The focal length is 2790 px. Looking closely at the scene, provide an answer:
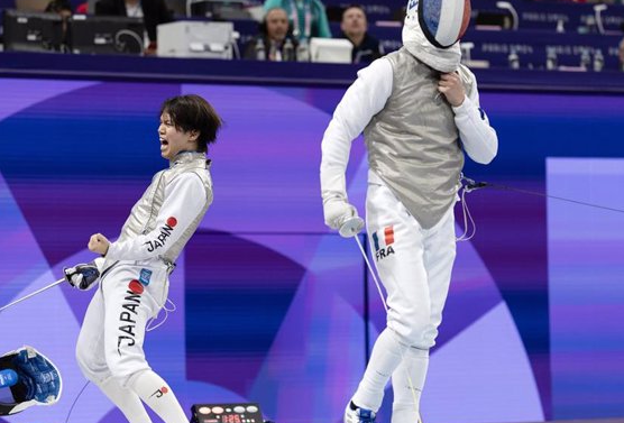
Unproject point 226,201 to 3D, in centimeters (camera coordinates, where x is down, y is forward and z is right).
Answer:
(-5, 1300, -40)

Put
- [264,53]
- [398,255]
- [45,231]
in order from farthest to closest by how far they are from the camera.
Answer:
[264,53] → [45,231] → [398,255]

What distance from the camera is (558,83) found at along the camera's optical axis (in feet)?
46.4

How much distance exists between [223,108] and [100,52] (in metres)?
1.41

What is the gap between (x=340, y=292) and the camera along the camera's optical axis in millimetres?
13290

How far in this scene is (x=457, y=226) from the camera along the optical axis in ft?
45.3

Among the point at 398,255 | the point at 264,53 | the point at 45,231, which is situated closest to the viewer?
the point at 398,255

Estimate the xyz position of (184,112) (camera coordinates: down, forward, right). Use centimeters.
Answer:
(-35, 982, -45)

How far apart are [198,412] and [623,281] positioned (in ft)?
10.4

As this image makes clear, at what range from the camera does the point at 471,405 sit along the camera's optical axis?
533 inches

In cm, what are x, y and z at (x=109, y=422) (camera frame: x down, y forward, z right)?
(94, 1246, -91)

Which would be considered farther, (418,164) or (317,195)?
(317,195)

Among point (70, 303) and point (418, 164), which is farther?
point (70, 303)

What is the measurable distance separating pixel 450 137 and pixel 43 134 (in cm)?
364

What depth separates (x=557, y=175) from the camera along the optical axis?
1400 centimetres

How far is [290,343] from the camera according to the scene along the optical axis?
43.1ft

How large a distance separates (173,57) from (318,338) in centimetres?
149

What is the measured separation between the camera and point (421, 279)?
873 centimetres

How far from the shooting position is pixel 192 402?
1271 centimetres

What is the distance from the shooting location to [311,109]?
43.8ft

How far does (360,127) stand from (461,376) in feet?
15.1

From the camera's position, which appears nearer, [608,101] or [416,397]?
[416,397]

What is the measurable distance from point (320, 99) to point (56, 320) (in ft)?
6.12
